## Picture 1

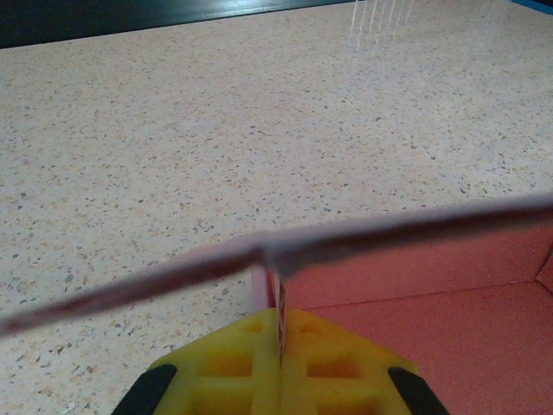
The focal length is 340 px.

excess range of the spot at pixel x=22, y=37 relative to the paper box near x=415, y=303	21 cm
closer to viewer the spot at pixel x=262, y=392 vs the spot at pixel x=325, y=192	the spot at pixel x=262, y=392
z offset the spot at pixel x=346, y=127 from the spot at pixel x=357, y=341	21 cm
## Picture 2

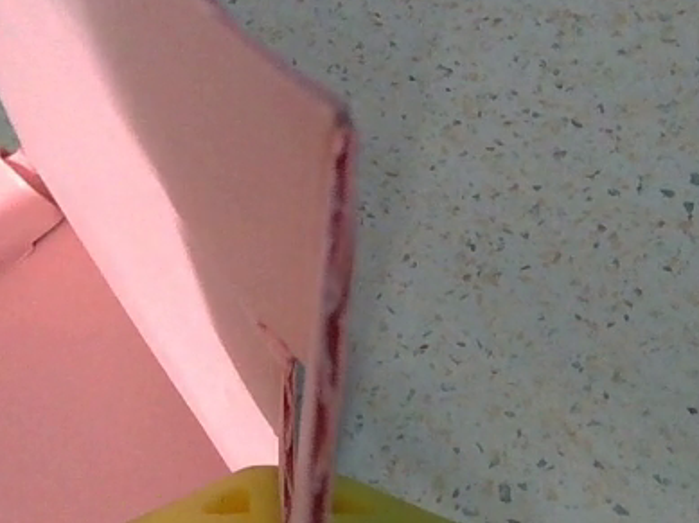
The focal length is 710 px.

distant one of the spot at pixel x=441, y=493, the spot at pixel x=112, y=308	the spot at pixel x=112, y=308
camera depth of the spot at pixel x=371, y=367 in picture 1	6 cm
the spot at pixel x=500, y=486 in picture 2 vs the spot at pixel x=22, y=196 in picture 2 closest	the spot at pixel x=500, y=486 in picture 2
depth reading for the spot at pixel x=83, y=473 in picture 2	21 cm
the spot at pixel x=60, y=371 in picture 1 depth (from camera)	15 cm
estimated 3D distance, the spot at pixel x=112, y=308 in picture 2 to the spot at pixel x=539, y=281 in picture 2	14 cm
